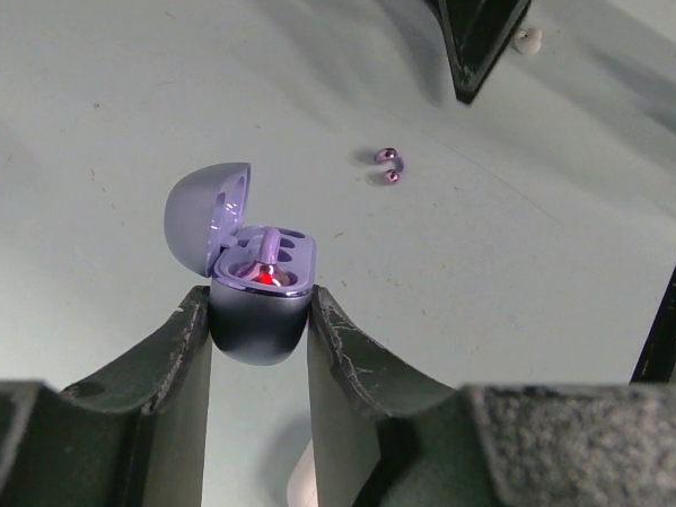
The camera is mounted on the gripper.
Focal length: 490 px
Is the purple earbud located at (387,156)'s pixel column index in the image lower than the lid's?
no
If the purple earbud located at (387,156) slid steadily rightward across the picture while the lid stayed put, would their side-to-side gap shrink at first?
no
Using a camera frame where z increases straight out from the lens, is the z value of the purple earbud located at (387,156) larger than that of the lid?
yes
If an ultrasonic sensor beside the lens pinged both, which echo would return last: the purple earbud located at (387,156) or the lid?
the purple earbud
